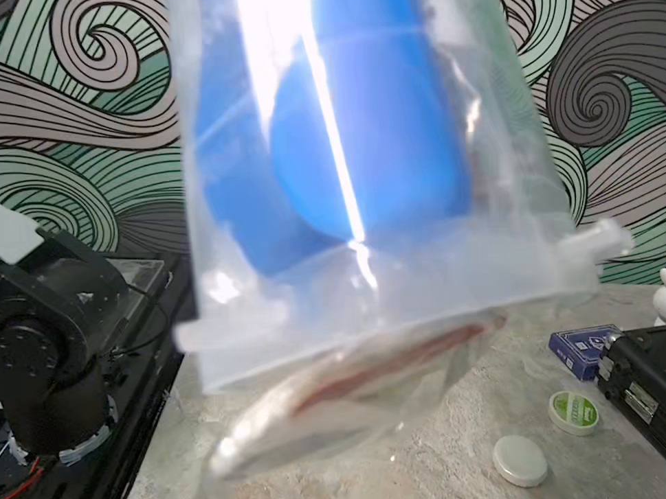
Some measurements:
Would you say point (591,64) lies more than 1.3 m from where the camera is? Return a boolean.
false

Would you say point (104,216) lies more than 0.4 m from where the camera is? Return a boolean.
true

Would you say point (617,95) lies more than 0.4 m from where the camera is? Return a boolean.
true

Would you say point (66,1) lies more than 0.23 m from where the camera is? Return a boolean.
true

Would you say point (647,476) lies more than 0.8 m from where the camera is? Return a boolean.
false

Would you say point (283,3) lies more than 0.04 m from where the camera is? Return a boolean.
true

